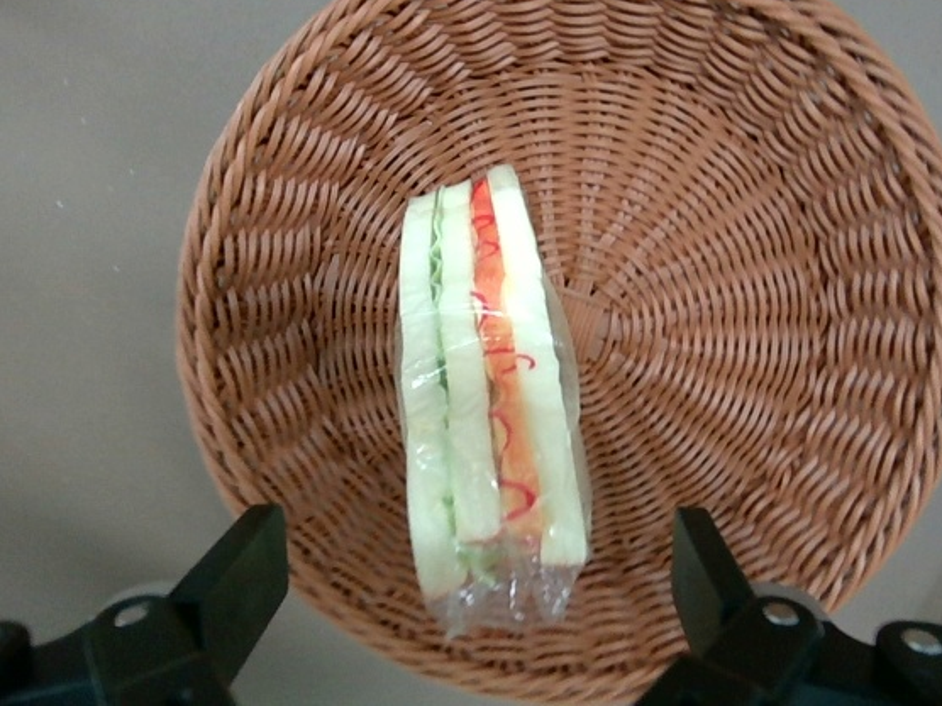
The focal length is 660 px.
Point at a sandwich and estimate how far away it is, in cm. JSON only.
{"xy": [490, 403], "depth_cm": 20.0}
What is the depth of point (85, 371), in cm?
30.0
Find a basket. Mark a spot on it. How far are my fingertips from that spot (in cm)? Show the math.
Where the fingertips would meet: pixel (484, 518), depth ≈ 16.3 cm
Basket: pixel (732, 198), depth ≈ 27.0 cm
Ahead = object depth - fingertip depth = 27.0 - 16.3 = 10.7 cm
Right of the fingertips ≈ 9.4 cm
Down from the fingertips ≈ -9.7 cm
Straight-line distance = √(ahead² + right² + down²) = √(10.7² + 9.4² + (-9.7)²) = 17.2 cm
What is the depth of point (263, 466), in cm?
25.7
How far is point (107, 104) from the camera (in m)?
0.28
